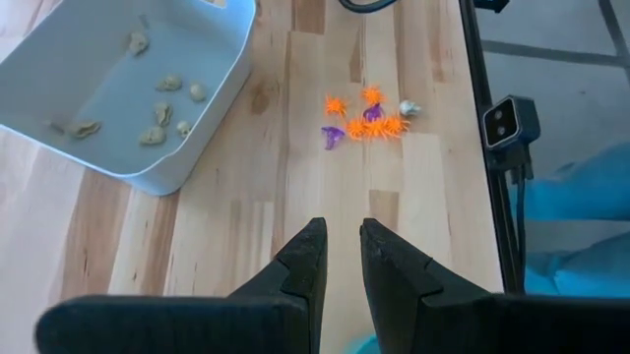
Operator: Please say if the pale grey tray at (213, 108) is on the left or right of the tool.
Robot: Left.
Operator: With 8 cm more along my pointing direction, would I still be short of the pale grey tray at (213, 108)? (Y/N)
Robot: Y.
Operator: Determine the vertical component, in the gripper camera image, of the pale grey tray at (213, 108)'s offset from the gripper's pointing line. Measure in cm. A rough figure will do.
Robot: 2 cm up.
